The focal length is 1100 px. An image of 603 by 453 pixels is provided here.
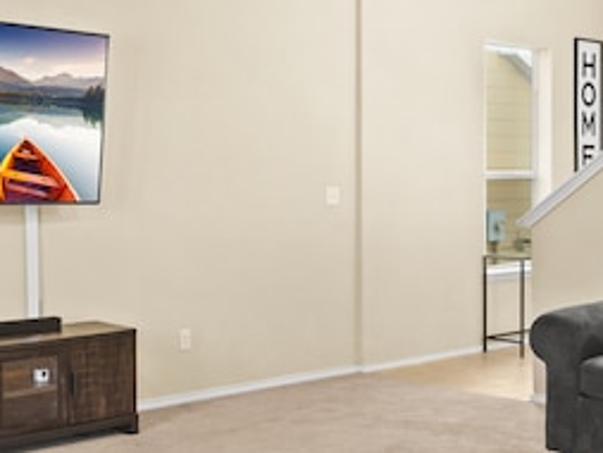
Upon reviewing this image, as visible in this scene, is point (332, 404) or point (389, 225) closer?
point (332, 404)

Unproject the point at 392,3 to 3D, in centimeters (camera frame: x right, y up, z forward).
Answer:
(58, 143, 725)

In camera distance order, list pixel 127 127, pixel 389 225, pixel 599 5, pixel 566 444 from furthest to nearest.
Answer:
pixel 599 5 → pixel 389 225 → pixel 127 127 → pixel 566 444

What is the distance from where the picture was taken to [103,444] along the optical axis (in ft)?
16.7

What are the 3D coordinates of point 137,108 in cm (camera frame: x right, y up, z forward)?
(-87, 62, 590)

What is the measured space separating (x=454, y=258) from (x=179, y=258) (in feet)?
7.60

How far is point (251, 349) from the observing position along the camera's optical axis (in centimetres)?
648

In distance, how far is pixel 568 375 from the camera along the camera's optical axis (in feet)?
15.5

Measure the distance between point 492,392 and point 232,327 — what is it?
5.08 ft

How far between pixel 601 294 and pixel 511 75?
298 cm

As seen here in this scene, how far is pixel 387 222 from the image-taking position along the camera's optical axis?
7.22 m

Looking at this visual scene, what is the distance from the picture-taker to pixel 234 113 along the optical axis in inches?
250

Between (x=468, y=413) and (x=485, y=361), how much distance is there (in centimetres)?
173

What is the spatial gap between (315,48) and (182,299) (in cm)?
179

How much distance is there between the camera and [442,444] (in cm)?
508

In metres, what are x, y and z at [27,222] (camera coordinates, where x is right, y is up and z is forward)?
(-1.36, 0.01, 5.45)

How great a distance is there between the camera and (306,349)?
6.78 metres

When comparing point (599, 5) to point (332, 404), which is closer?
point (332, 404)

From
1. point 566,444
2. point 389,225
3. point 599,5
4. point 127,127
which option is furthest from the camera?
point 599,5

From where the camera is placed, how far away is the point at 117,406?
527cm

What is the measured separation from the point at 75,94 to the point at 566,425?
109 inches

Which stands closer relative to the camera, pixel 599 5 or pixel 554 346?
pixel 554 346

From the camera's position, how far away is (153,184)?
5988 millimetres
